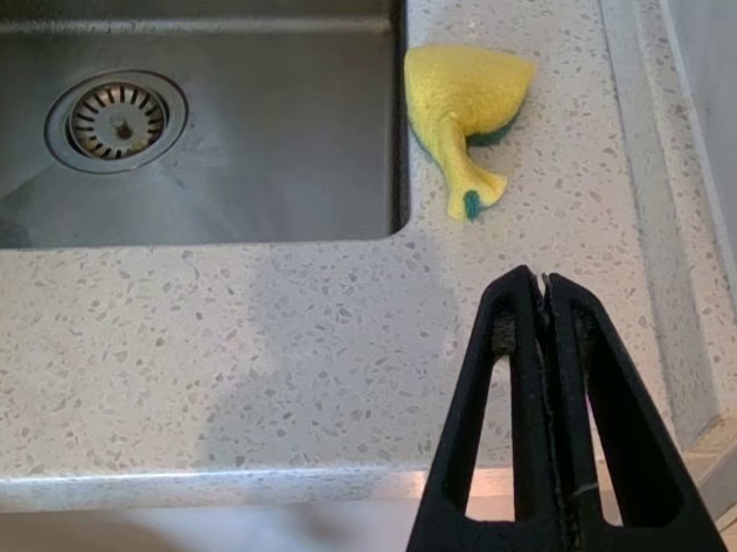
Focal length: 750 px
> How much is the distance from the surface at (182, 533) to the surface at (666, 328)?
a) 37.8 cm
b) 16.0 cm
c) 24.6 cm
c)
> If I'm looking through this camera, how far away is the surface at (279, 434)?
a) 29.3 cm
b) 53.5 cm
a)
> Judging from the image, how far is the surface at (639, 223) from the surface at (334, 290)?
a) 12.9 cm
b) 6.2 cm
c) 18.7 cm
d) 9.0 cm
a)
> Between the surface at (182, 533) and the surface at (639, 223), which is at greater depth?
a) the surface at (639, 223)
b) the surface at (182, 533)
b)
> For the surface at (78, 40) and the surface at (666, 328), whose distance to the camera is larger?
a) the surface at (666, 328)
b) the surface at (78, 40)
b)
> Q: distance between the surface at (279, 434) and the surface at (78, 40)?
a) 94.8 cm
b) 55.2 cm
b)
